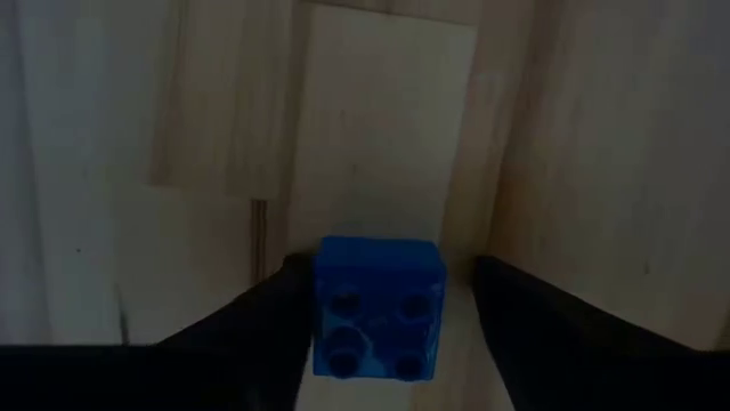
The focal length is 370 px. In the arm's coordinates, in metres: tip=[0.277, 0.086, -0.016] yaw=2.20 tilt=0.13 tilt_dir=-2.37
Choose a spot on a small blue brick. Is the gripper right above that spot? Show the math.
Small blue brick: at (379, 307)
Spot straight below the gripper: (401, 273)
Offset right in the picture: about -0.007 m
Offset up in the picture: about 0.004 m
Picture right, in the arm's axes = (cos(yaw), sin(yaw)) = (cos(2.20), sin(2.20)) = (-0.589, 0.808)
Picture up, in the arm's axes = (-sin(yaw), cos(yaw)) = (-0.808, -0.589)
Move = offset right * picture right + offset up * picture up = -0.007 * (-0.589, 0.808) + 0.004 * (-0.808, -0.589) = (0.001, -0.008) m
Target = tip + move = (0.277, 0.086) + (0.001, -0.008) = (0.278, 0.078) m
Length of the move = sqrt(0.001^2 + (-0.008)^2) = 0.008 m
Lined up (within 0.02 m)? 0.008 < 0.02, so yes
